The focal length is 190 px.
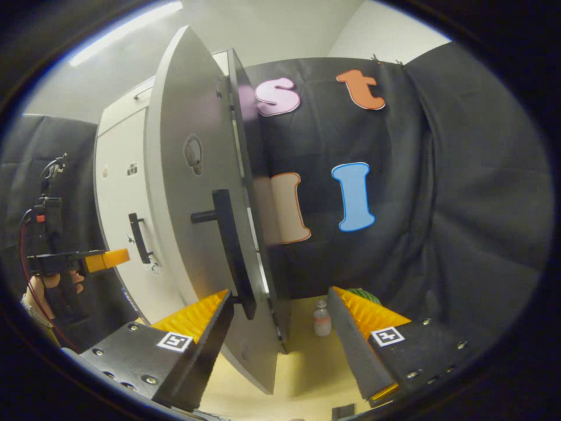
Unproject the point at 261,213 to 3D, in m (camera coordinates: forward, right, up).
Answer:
(0.372, -0.038, -0.006)

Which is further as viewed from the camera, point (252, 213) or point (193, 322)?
point (252, 213)

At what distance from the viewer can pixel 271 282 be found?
1.221 feet

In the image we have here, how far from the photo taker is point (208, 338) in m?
0.073

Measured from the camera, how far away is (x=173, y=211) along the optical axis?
0.124m

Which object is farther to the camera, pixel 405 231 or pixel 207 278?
pixel 405 231

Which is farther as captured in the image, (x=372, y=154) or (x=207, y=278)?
(x=372, y=154)

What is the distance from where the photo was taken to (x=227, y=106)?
296 mm

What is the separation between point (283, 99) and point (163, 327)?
813mm

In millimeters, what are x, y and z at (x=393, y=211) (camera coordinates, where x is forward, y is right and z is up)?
(671, 469, -4)

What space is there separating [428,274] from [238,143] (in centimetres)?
101.9

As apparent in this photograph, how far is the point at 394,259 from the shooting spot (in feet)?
2.315

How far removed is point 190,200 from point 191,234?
0.115 feet

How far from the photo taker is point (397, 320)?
0.076m

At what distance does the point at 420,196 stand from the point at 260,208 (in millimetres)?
722

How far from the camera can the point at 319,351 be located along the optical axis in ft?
1.460

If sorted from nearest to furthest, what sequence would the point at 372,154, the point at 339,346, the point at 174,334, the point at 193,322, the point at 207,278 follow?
the point at 174,334, the point at 193,322, the point at 207,278, the point at 339,346, the point at 372,154

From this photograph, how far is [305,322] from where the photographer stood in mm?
611

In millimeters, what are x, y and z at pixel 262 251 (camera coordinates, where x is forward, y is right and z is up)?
(359, -35, -91)

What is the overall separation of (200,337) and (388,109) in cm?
95.9

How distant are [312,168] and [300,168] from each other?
4.6 centimetres

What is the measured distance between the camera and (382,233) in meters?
0.687

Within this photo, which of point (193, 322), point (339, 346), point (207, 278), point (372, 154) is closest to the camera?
point (193, 322)
